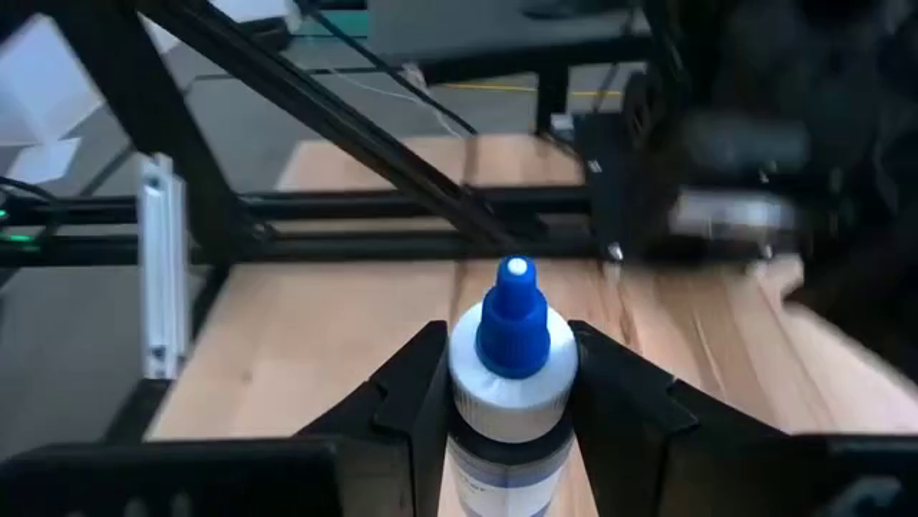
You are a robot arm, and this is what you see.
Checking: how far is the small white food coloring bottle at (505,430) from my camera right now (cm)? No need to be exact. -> 9 centimeters.
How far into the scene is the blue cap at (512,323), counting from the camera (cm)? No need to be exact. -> 8 centimeters.
